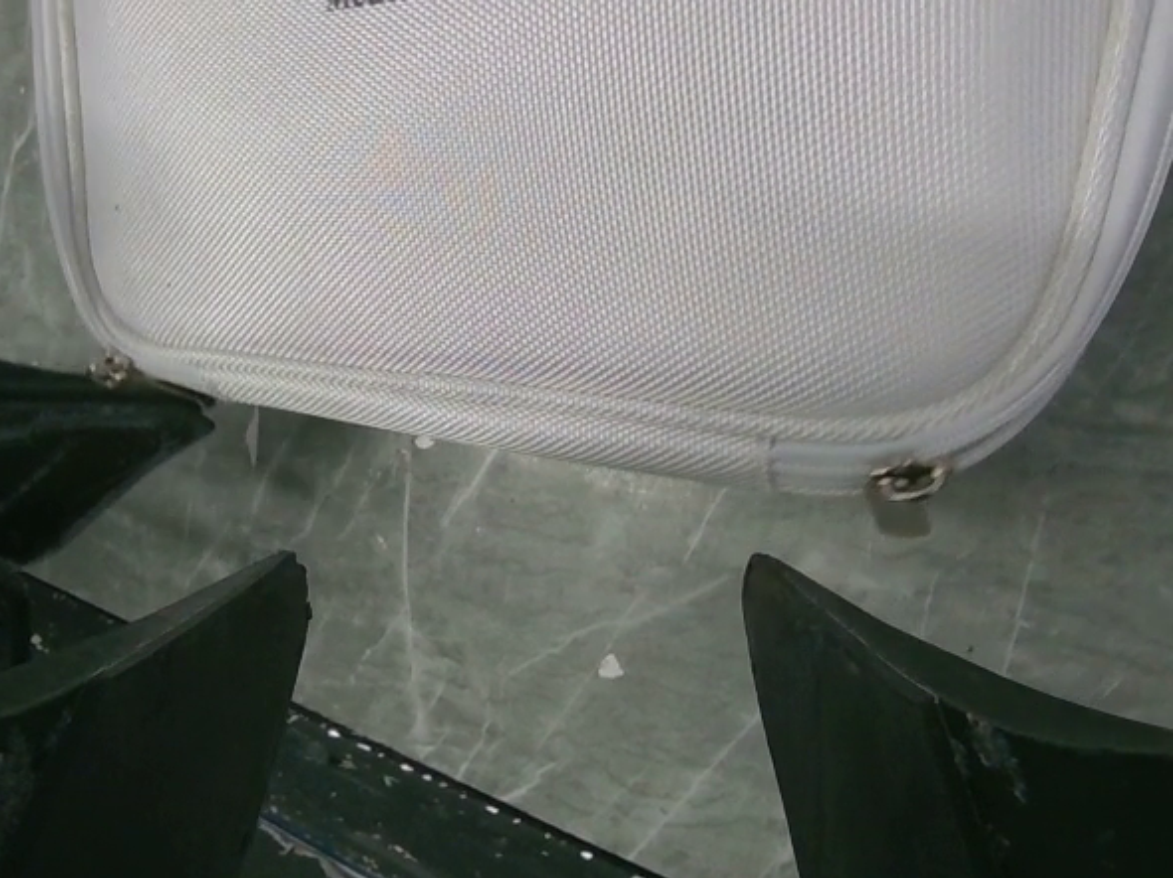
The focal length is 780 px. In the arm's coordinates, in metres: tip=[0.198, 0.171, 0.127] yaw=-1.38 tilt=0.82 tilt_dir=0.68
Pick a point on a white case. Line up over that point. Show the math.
White case: pixel (800, 243)
Where the gripper would land: (701, 475)
Error right in the image ≈ 0.044 m
Error up in the image ≈ 0.060 m
Image right, in the arm's axes = (cos(yaw), sin(yaw)) = (cos(-1.38), sin(-1.38)) = (0.190, -0.982)
Image up, in the arm's axes = (-sin(yaw), cos(yaw)) = (0.982, 0.190)
Move = error right × image right + error up × image up = 0.044 × (0.190, -0.982) + 0.060 × (0.982, 0.190) = (0.067, -0.032) m
Goal = tip + move = (0.198, 0.171) + (0.067, -0.032) = (0.265, 0.139) m
Distance to move = √(0.067² + (-0.032)²) = 0.074 m
Already lined up (within 0.02 m)? 0.074 ≥ 0.02, so no
